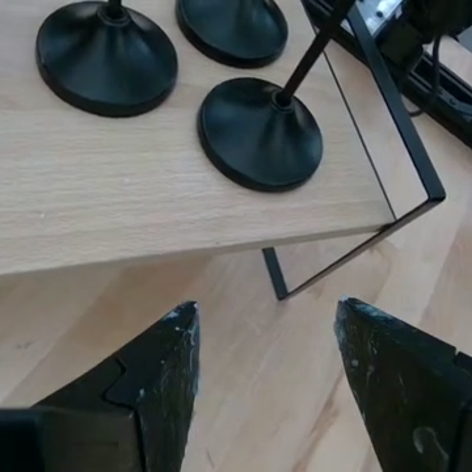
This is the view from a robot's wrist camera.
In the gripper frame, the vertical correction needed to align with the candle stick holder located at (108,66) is 65 mm up.
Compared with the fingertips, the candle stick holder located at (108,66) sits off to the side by 67 mm left.
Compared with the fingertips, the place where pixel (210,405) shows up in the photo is lower.
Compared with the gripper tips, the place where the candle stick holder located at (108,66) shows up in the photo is higher.
